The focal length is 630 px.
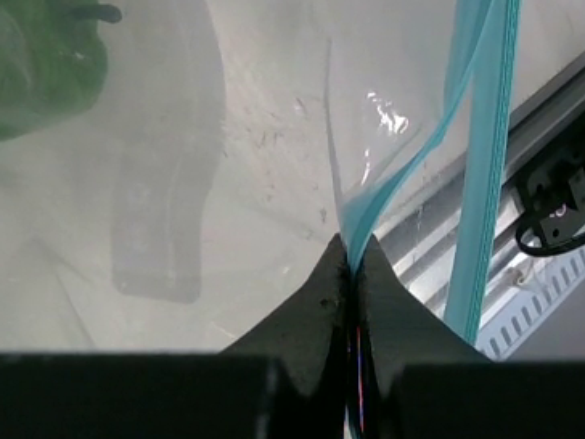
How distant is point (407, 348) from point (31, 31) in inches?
9.96

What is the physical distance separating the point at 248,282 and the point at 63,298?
90 millimetres

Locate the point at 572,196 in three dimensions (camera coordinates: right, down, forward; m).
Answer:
(0.192, -0.015, 0.413)

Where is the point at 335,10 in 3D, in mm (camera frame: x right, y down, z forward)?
(22, -108, 318)

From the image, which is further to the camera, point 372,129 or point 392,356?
point 372,129

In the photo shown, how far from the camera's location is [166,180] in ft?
0.995

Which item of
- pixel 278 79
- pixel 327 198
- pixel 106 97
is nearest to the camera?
pixel 106 97

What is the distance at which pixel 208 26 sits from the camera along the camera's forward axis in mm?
292

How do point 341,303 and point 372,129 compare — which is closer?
point 341,303

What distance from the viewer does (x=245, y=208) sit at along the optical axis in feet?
1.069

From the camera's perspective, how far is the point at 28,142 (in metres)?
0.272

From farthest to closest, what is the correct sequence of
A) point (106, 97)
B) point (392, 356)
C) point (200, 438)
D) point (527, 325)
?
1. point (527, 325)
2. point (106, 97)
3. point (392, 356)
4. point (200, 438)

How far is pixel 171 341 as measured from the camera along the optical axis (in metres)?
0.328

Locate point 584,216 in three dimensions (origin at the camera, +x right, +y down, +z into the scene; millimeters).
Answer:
(209, -2, 432)

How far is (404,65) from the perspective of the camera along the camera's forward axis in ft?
1.134

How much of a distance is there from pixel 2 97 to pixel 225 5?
105mm

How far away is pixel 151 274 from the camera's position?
12.34 inches

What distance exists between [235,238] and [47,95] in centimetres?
11.1

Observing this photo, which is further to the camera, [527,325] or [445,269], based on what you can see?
[527,325]

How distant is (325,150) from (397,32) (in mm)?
77

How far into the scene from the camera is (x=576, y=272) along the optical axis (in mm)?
458

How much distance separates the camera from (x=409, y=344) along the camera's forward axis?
0.084 meters

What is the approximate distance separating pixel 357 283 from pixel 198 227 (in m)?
0.214
